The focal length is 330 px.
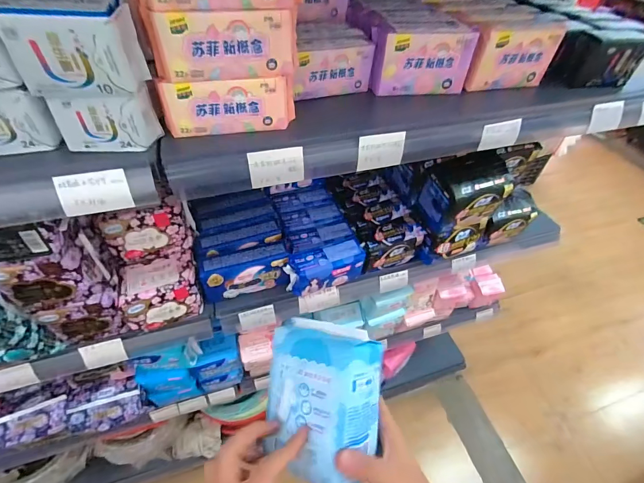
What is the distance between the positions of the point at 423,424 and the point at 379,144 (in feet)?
4.521

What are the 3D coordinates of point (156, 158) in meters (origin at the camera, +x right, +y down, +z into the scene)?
(-0.196, -0.098, 0.389)

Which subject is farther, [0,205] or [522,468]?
[522,468]

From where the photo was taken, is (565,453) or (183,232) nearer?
(183,232)

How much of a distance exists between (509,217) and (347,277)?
0.383 m

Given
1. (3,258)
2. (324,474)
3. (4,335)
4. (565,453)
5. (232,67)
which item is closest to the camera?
(324,474)

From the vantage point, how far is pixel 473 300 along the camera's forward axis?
1.058 m

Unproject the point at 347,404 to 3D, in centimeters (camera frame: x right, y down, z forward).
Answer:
(2.0, 12.7, 25.6)

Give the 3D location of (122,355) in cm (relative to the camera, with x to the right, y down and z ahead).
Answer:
(-37.3, 21.3, 61.4)

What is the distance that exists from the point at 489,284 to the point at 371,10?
0.836 m

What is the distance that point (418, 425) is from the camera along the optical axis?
1.416m

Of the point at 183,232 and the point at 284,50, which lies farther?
the point at 183,232

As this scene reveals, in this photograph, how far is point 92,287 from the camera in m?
0.508

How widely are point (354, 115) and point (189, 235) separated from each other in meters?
0.375

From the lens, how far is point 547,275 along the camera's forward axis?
1.803 meters

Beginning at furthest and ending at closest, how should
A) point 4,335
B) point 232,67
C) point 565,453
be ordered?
point 565,453
point 4,335
point 232,67

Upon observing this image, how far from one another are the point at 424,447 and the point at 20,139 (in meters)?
1.601

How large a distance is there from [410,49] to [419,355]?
51.83 inches

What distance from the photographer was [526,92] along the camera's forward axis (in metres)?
0.596

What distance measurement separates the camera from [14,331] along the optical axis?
0.496 metres

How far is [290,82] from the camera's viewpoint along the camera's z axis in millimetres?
419

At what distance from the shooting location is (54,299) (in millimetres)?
494

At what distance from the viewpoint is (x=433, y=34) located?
1.562ft
